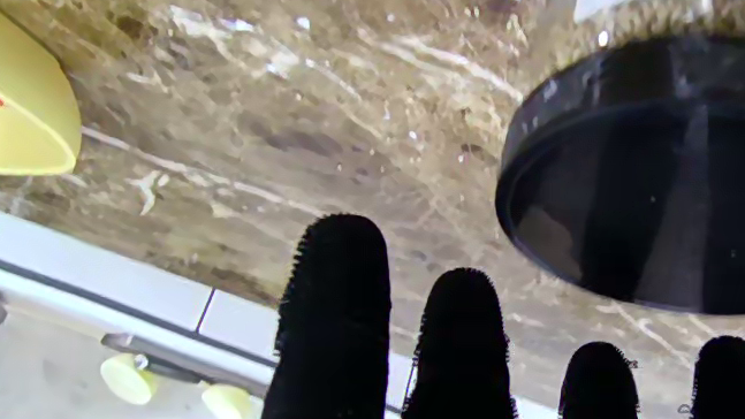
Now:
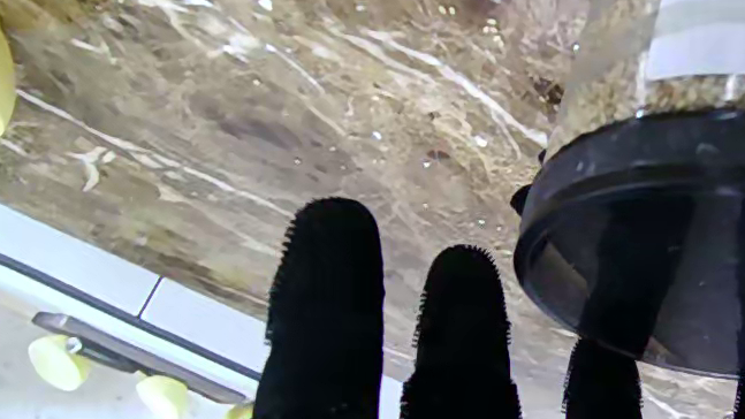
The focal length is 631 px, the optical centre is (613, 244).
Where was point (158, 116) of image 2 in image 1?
[208, 138]
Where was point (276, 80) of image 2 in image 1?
[317, 92]
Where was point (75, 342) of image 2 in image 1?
[141, 359]
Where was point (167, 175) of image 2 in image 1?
[218, 192]
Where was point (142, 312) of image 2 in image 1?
[199, 326]
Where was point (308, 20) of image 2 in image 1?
[343, 33]
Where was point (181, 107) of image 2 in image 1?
[229, 127]
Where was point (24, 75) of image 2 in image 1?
[84, 111]
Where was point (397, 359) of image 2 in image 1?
hidden
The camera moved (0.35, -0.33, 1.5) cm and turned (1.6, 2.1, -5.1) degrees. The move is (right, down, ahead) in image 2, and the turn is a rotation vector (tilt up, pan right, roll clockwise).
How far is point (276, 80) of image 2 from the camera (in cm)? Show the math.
Match in image 1: (317, 92)
Lens distortion: small
Without the rotation = (317, 92) rotated by (-1.6, -2.1, 5.1) degrees = (305, 81)
Parallax in x = 305 - 276 = 29 px
Pixels from centre = 305 - 613 = -308 px
Depth = (focal length * move right - pixels from centre * move ahead) / parallax = (631 * 0.35 - (-308) * 1.5) / 29 = (220.85 - (-462)) / 29 = 682.85 / 29 = 23.5 cm
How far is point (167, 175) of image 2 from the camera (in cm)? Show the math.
Match in image 1: (218, 192)
Lens distortion: small
Without the rotation = (218, 192) rotated by (-1.6, -2.1, 5.1) degrees = (192, 172)
Parallax in x = 192 - 167 = 25 px
Pixels from centre = 192 - 613 = -421 px
Depth = (focal length * move right - pixels from centre * move ahead) / parallax = (631 * 0.35 - (-421) * 1.5) / 25 = (220.85 - (-631.5)) / 25 = 852.35 / 25 = 34.1 cm
